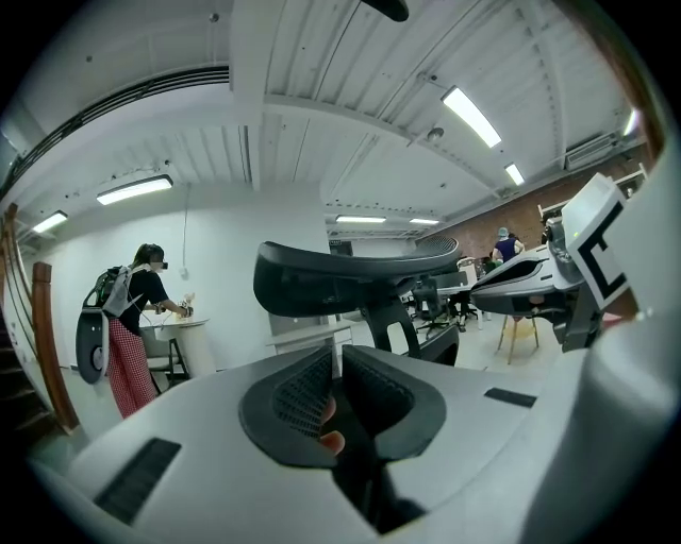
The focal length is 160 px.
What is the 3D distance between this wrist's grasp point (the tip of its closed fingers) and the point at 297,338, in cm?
163.8

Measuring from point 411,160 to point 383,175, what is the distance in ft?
1.784

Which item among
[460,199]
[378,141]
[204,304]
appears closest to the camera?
[204,304]

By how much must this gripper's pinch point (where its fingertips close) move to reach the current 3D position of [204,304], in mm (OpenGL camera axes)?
(-1616, -352, -1429)

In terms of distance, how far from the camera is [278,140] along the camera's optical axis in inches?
59.77

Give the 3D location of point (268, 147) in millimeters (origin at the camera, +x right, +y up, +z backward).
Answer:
(-878, 1492, -1564)

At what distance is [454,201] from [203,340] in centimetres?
586.0

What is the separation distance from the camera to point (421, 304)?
2.609 m

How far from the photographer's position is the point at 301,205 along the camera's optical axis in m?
2.275

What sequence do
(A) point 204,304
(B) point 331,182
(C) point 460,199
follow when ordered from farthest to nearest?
(C) point 460,199 > (B) point 331,182 > (A) point 204,304

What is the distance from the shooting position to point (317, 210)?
2.361 meters

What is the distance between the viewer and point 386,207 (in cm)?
384.0

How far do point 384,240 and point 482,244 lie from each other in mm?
3308

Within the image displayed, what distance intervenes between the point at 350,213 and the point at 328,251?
5.332 ft

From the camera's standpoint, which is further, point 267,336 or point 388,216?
point 388,216

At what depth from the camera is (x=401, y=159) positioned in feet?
7.179

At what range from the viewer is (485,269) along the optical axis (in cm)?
231.0

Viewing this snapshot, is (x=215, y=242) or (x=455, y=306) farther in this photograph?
(x=455, y=306)

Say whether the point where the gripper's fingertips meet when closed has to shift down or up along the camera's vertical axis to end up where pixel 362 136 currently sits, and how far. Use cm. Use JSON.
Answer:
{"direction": "up", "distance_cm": 175.9}

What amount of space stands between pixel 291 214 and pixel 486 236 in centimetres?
553.1

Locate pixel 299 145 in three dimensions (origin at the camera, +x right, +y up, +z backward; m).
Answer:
(-0.518, 1.557, -1.663)

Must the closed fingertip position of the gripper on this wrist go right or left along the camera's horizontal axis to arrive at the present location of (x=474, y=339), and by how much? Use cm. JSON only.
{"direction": "right", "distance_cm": 195.5}

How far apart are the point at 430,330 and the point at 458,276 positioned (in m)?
1.076

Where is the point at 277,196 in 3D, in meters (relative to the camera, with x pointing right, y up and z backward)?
(-0.941, 1.092, -2.146)

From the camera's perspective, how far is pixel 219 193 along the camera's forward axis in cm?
180.7

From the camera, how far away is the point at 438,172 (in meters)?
2.550

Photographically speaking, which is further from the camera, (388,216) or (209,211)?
(388,216)
